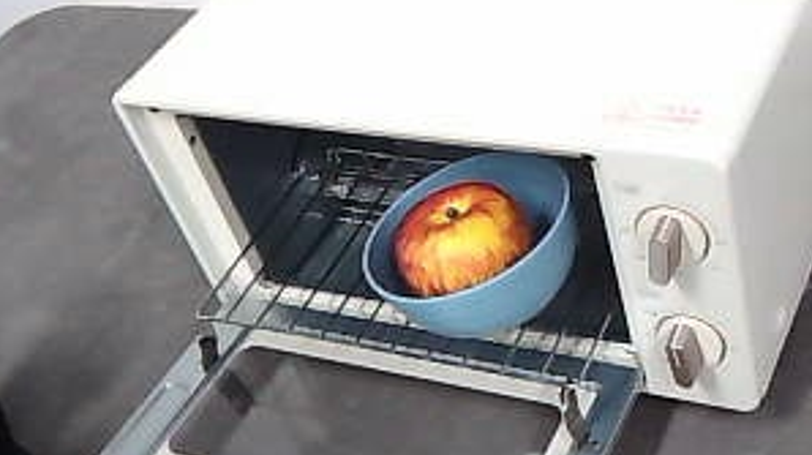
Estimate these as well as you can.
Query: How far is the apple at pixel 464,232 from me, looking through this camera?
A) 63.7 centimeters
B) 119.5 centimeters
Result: A) 63.7 centimeters
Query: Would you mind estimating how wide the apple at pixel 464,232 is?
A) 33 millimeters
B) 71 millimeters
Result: B) 71 millimeters
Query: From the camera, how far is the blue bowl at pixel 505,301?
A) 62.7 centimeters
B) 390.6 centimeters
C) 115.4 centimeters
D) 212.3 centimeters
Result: A) 62.7 centimeters
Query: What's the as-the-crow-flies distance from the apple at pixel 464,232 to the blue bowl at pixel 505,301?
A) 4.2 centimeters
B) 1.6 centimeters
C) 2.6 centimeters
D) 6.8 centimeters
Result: A) 4.2 centimeters
